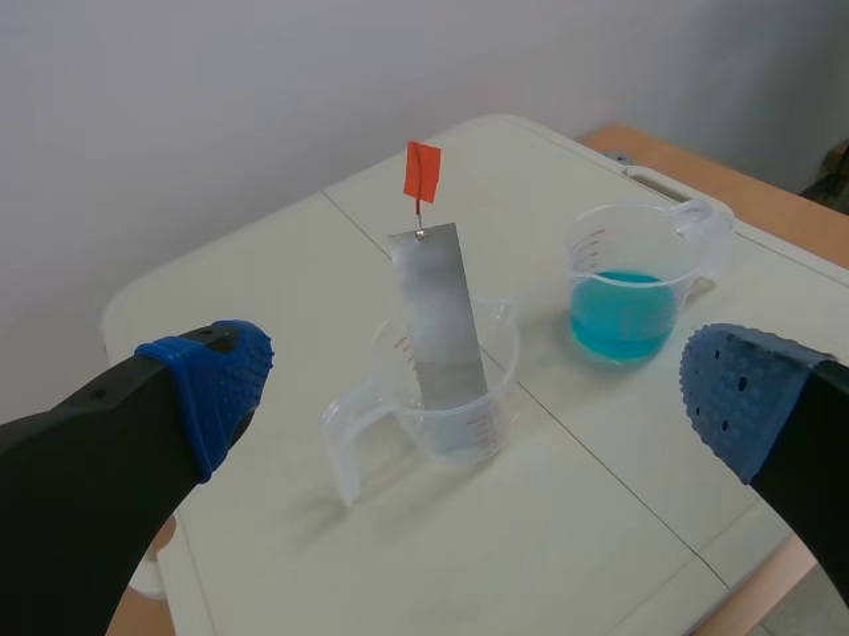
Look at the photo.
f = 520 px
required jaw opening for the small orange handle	0.8 inches
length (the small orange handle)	1.4 inches
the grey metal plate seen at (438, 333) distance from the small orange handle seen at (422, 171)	4.1 inches
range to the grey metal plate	13.7 inches
